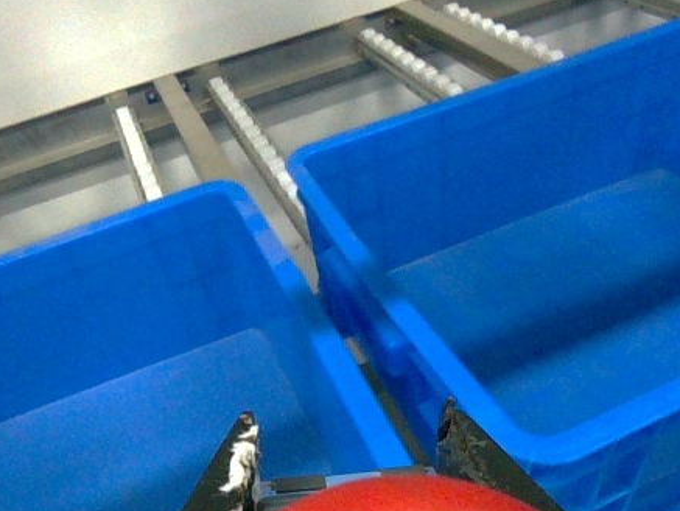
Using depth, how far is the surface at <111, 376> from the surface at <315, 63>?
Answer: 76 cm
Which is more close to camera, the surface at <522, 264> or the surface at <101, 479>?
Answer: The surface at <101, 479>
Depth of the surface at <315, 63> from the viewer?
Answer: 113 cm
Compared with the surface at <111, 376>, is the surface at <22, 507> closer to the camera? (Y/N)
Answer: Y
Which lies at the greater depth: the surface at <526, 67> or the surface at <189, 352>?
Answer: The surface at <526, 67>
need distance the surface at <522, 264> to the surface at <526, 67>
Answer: 41 cm
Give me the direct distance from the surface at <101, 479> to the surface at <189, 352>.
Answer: 13 cm
